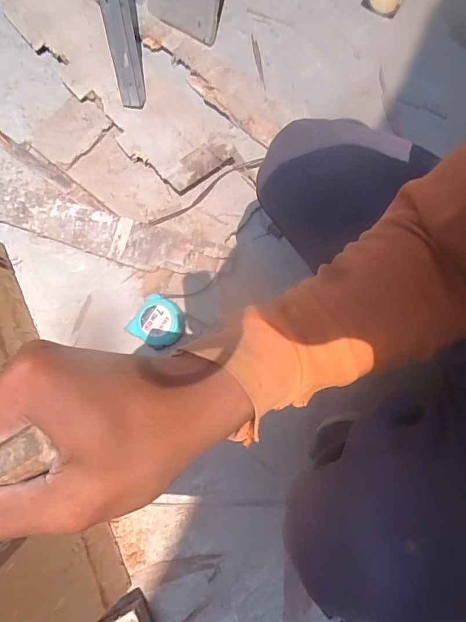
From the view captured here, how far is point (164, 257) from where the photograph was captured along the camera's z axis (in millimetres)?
710

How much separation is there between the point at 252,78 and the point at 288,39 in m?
0.121

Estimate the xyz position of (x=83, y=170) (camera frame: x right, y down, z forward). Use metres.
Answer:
(-0.276, -0.259, 0.792)

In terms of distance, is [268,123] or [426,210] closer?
[426,210]

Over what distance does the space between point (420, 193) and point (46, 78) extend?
0.882 m

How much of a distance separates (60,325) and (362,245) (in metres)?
0.570

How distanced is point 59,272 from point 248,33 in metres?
0.590

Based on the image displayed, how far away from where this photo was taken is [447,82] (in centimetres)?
82.0

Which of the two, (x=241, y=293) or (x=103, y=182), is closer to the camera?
(x=241, y=293)

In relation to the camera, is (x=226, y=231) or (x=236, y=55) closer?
(x=226, y=231)

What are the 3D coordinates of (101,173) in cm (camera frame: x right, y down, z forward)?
(-24.4, -25.3, 79.6)

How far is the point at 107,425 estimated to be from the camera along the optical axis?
0.563ft

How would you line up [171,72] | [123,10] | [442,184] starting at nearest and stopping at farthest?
[442,184] → [123,10] → [171,72]

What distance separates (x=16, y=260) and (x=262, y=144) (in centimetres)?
48.8

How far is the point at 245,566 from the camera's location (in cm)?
61.4

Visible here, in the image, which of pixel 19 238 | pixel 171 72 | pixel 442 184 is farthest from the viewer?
pixel 171 72

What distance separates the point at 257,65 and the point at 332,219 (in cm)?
49.6

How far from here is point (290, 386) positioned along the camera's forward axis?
0.230 meters

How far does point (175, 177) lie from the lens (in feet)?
2.414

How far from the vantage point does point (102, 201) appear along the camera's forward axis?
76.6cm

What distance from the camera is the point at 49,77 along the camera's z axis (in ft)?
2.933

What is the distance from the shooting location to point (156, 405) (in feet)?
0.611

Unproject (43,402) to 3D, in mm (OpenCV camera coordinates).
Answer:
(-72, 35, 163)
